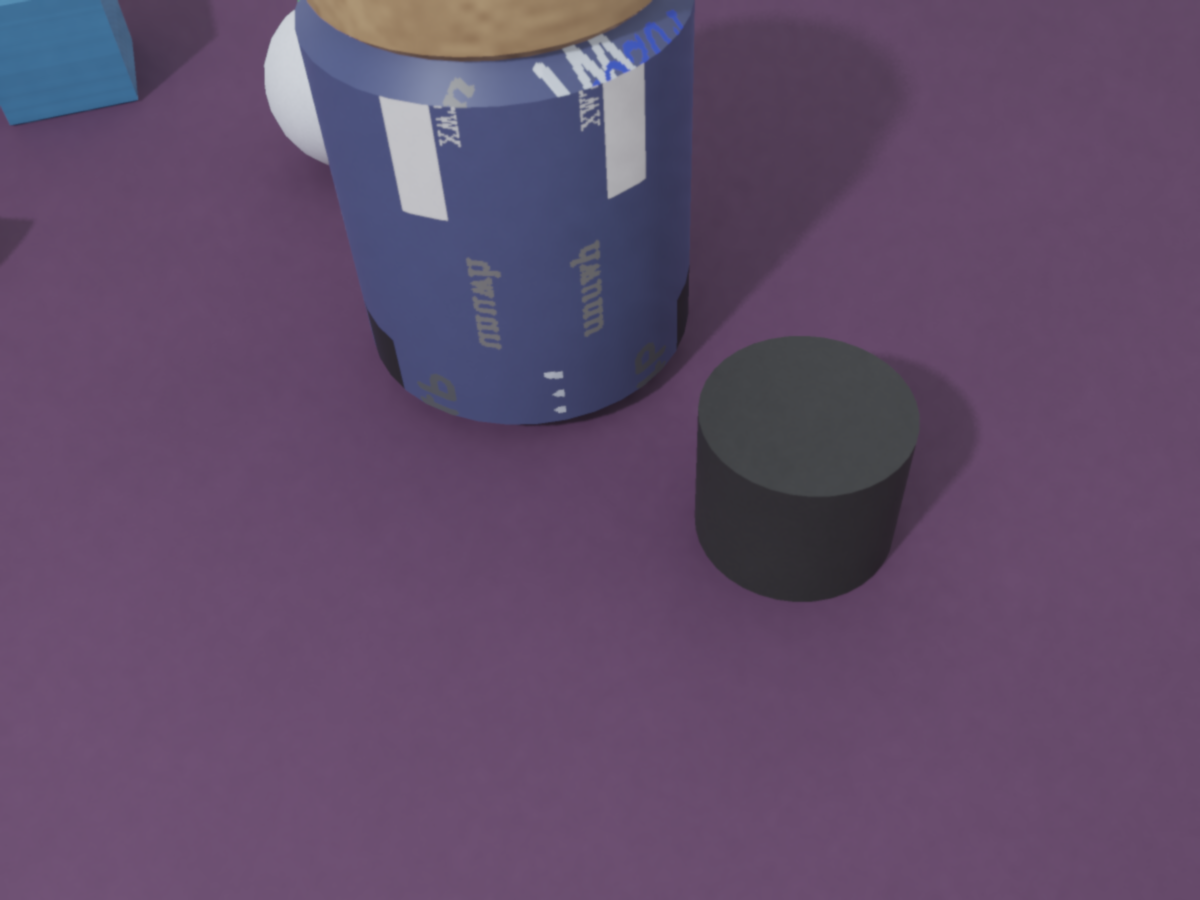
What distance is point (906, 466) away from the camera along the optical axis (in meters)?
0.197

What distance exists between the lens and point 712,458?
0.654 feet

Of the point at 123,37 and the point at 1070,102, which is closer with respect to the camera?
the point at 1070,102

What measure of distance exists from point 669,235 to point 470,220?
0.139ft

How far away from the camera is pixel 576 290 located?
0.701ft

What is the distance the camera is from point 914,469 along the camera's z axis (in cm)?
23.3

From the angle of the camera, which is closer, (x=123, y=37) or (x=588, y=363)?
(x=588, y=363)

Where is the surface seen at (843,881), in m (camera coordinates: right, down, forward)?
(0.037, 0.066, 0.180)

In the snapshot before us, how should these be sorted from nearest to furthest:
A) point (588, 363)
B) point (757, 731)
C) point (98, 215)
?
point (757, 731)
point (588, 363)
point (98, 215)

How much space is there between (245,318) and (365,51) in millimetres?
101

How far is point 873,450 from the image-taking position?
0.645 feet

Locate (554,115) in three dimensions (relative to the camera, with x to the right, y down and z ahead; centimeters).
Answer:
(-0.7, -5.3, 18.6)

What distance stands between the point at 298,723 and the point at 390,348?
78 mm

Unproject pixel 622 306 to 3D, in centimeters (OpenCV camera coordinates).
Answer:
(0.4, -2.7, 22.3)

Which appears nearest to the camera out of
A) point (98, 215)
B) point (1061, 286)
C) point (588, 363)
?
point (588, 363)

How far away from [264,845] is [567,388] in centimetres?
9.9

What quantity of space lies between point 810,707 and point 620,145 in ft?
0.329

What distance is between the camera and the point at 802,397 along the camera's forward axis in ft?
0.673

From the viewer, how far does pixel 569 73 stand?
0.184 metres

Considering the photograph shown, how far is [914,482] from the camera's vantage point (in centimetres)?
23.1

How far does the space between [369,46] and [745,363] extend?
0.083m

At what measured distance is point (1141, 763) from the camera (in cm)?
19.1

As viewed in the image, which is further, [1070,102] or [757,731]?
[1070,102]
